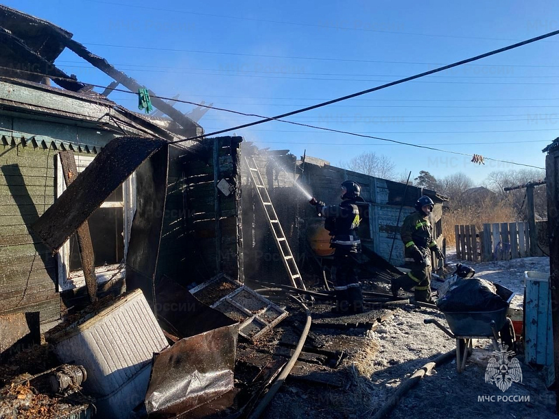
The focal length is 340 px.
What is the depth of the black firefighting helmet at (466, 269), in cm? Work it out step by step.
Opposite edges: (456, 269), (475, 274)
Real size: about 25.5 cm
Size in pixels = sqrt((475 - 456)^2 + (274 - 269)^2) = 20 px
Distance = focal length * real size / size in pixels = 340 * 25.5 / 20 = 433.5 cm
